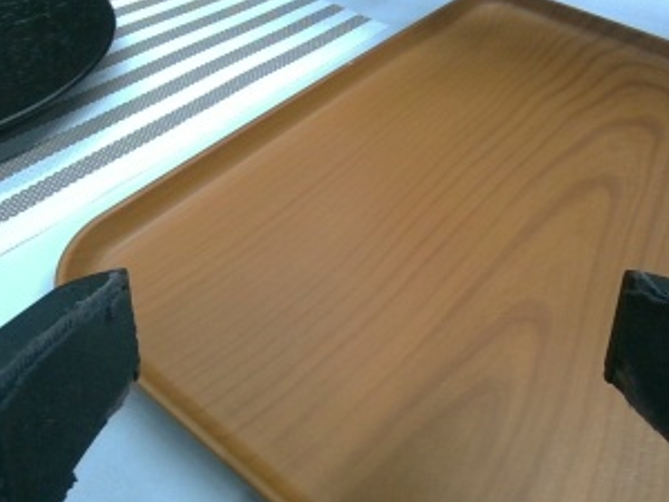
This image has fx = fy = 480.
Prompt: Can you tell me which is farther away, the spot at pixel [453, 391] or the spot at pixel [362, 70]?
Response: the spot at pixel [362, 70]

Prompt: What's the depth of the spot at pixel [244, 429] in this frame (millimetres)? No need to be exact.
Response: 139 millimeters

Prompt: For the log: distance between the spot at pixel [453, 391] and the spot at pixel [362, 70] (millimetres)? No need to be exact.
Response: 188 millimeters

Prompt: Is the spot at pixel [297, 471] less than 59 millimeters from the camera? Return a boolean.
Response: false

